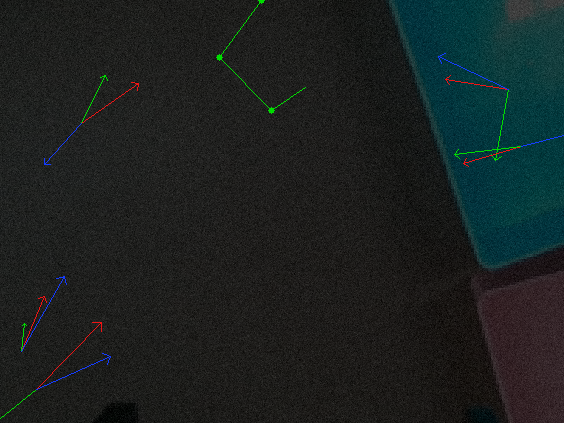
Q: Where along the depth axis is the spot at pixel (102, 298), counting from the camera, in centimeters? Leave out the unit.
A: 63.4
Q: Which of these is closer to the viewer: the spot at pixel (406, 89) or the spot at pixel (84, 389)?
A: spot at pixel (406, 89)
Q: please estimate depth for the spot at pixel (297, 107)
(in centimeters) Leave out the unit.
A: 57.9
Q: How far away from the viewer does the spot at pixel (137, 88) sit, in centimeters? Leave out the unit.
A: 60.3
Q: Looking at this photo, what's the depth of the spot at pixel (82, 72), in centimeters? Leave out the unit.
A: 61.0
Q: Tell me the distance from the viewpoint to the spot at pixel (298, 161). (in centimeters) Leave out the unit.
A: 58.5
